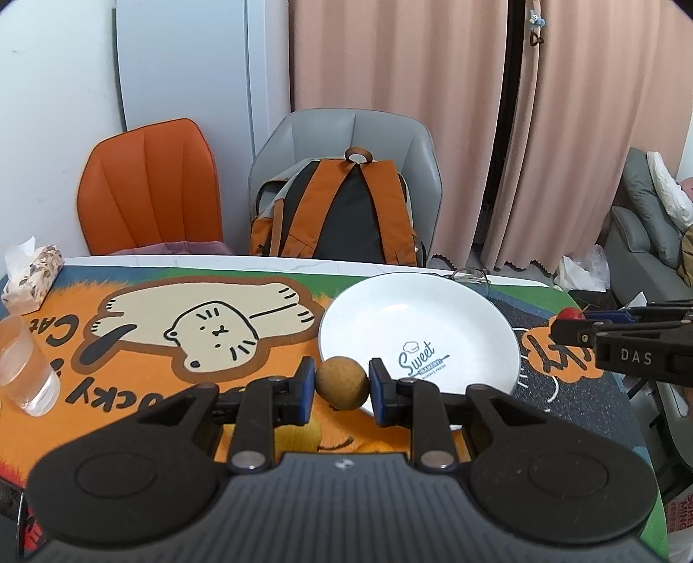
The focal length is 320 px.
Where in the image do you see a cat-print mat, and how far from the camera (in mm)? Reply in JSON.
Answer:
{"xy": [130, 347], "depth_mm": 334}

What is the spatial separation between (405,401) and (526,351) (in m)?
0.31

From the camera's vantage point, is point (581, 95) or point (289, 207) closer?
point (289, 207)

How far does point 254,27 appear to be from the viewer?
0.69 meters

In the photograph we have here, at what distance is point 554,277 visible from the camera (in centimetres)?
168.2

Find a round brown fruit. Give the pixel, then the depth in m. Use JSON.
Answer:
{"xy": [342, 381], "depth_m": 0.140}

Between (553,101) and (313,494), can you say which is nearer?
(313,494)

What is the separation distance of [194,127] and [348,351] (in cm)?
89.1

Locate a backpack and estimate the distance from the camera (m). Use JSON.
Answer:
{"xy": [347, 211], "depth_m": 0.666}

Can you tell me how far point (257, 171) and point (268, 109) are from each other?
0.941 feet

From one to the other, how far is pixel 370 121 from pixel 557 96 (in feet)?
3.57

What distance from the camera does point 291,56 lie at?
109.4cm

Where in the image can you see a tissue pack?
(33,272)

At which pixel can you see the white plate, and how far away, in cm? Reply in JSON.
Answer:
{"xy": [433, 315], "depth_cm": 37.3}

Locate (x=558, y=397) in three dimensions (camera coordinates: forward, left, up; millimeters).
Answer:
(290, -243, -122)

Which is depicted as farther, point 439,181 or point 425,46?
point 425,46

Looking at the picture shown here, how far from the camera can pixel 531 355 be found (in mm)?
340

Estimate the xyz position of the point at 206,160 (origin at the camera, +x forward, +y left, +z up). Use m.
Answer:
(0.839, 0.404, 0.383)

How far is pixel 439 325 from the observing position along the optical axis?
1.198ft

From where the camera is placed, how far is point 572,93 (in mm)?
1022

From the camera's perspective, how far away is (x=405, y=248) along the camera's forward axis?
2.160 ft

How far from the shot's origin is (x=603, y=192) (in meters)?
1.34

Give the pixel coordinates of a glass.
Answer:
(26,368)
